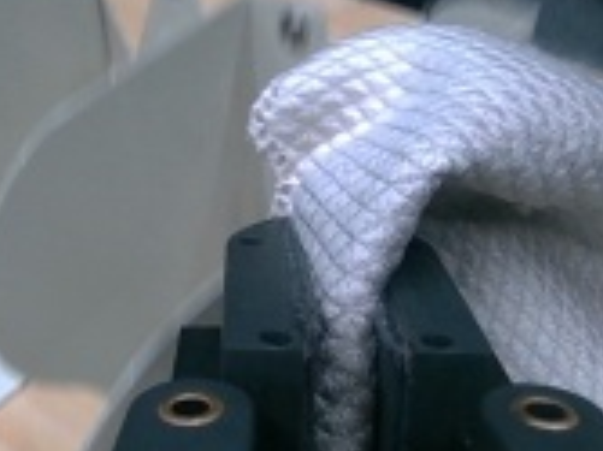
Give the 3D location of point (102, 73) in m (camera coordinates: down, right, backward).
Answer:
(-0.052, -0.068, -0.267)

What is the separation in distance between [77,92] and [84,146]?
0.086 meters

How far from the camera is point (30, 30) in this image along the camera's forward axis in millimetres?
239

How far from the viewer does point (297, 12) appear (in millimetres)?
199

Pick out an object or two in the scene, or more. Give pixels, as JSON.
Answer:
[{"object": "cloth", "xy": [557, 193]}]

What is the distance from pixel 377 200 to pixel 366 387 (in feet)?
0.074

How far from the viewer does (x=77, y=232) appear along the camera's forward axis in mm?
189

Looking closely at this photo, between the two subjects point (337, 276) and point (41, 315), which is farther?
point (41, 315)

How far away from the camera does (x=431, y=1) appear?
5.701 ft

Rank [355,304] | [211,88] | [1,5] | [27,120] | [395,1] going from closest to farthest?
1. [355,304]
2. [211,88]
3. [1,5]
4. [27,120]
5. [395,1]

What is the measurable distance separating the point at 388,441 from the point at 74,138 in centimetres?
12.1

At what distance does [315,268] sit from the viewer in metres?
0.098

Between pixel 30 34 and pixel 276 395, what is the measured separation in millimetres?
196

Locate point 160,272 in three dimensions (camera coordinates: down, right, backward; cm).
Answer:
(1.3, -3.9, -21.6)

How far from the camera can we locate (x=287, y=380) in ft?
0.255

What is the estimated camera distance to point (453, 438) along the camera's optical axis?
7.9 centimetres

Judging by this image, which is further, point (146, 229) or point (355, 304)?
point (146, 229)

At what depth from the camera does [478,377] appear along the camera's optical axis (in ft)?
0.256
